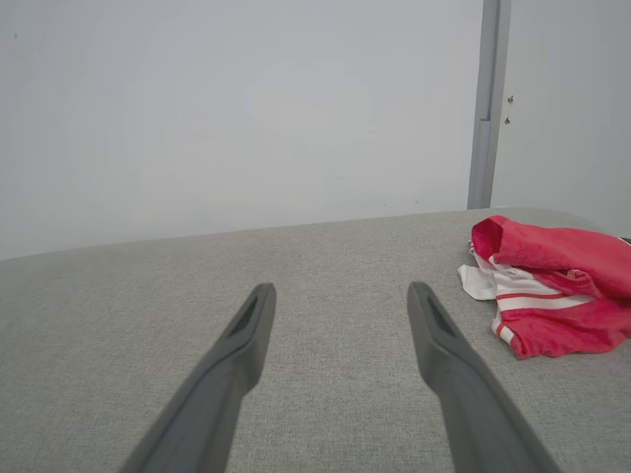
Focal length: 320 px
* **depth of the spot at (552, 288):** 0.249 meters
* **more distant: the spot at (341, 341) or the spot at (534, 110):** The spot at (534, 110)
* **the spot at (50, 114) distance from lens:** 0.616 meters
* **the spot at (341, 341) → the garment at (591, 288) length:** 0.199 meters
